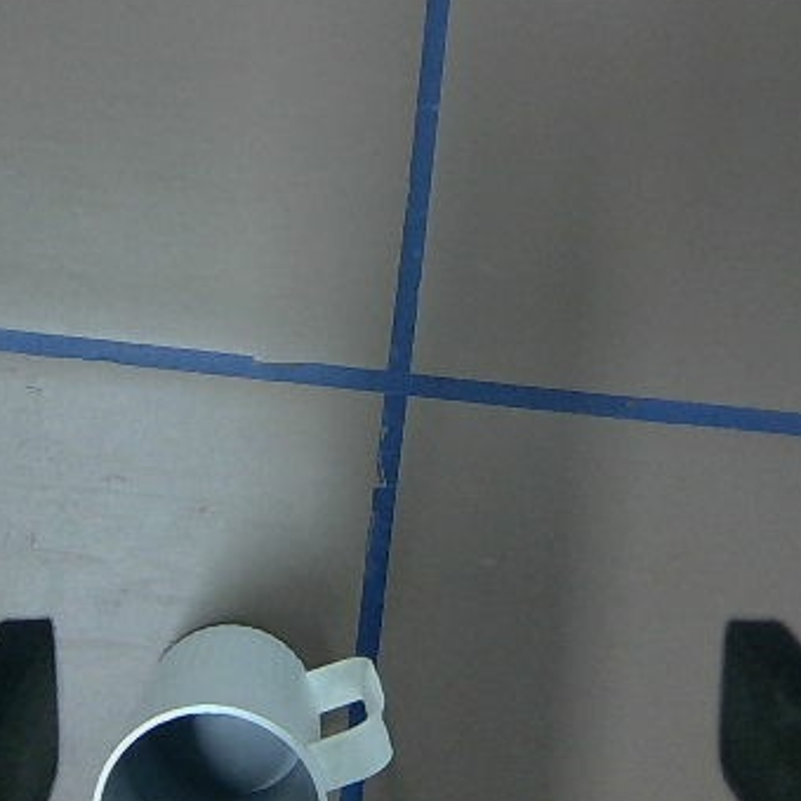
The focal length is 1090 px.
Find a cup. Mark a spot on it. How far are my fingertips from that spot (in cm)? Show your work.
Where the fingertips would meet: pixel (380, 644), depth ≈ 16.0 cm
Cup: pixel (224, 743), depth ≈ 47.8 cm
Forward = object depth − fingertip depth = 47.8 − 16.0 = 31.8 cm
Right of the fingertips ≈ -4.5 cm
Down from the fingertips ≈ 15.9 cm
Distance = √(forward² + right² + down²) = √(31.8² + (-4.5)² + 15.9²) = 35.8 cm
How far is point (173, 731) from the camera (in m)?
0.48
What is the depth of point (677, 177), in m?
0.48
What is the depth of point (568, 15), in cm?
47.7
